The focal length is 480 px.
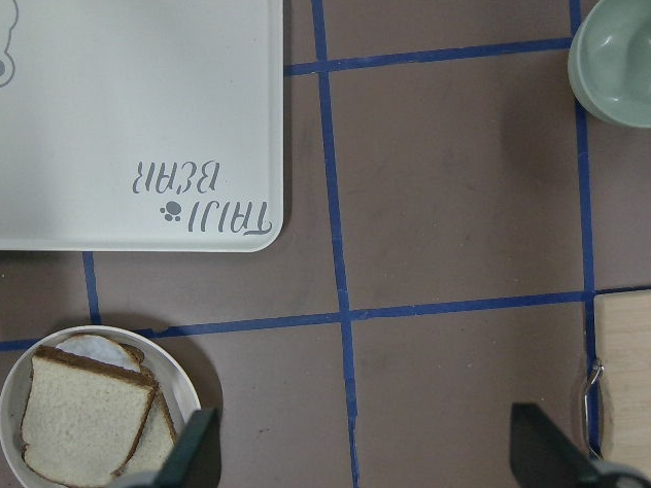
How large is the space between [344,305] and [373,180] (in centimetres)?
12.4

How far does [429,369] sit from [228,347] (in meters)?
0.199

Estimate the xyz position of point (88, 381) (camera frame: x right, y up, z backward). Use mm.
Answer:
(-214, -124, -432)

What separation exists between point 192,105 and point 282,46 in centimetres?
10.1

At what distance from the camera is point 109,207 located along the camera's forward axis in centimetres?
46.2

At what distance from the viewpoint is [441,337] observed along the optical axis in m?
0.468

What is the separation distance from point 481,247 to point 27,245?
1.444 feet

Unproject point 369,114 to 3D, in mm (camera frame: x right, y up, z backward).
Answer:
(41, 122, -450)

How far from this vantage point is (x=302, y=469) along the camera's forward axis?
0.484 metres

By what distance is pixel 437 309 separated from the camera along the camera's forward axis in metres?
0.466

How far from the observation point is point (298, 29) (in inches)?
17.49

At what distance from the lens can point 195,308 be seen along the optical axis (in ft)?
1.548

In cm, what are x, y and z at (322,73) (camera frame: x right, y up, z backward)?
(-0.2, 15.9, -44.7)

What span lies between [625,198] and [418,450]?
1.037 ft

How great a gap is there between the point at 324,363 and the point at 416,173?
20.6 cm

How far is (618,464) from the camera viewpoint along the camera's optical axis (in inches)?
18.24

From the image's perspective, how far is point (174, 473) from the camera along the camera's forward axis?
0.364 ft

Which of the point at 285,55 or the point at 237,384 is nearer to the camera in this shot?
the point at 285,55

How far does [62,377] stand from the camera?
1.412 ft
